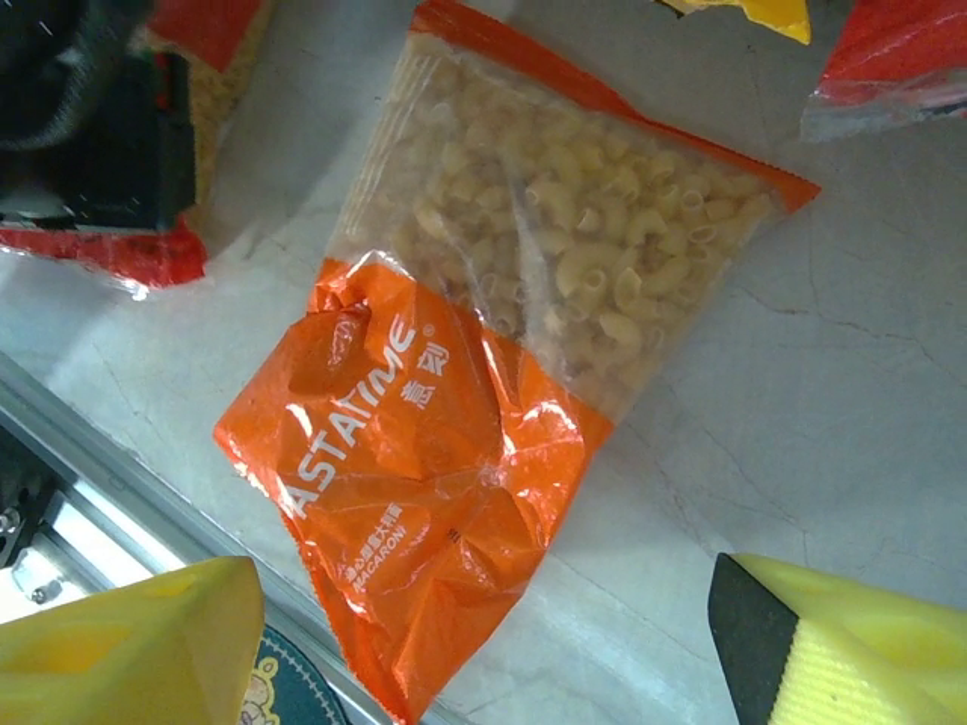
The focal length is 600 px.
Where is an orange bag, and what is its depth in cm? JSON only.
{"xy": [535, 234], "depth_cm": 22.1}
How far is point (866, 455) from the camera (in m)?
0.233
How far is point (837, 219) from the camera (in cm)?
23.8
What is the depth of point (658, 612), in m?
0.254
